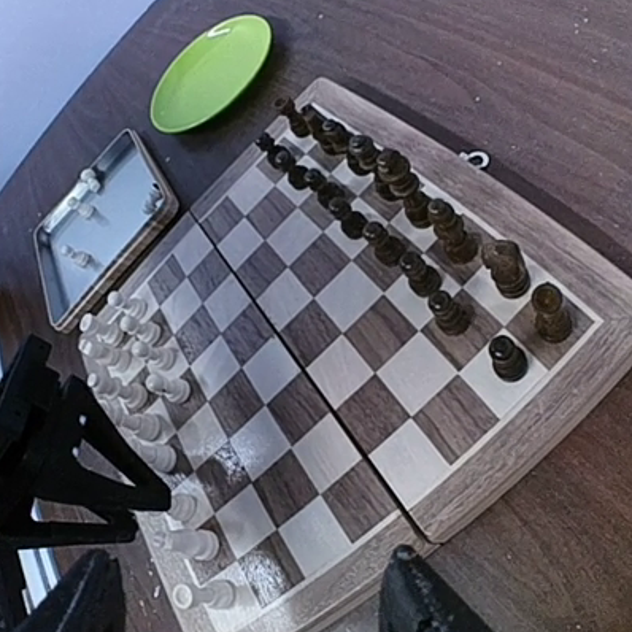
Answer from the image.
> Am I to the right of the cream-white pawn at [173, 389], meaning I should slide left?
Yes
> Would the cream-white pawn at [173, 389] remain out ahead of the end effector after it moves 30 cm forward?
No
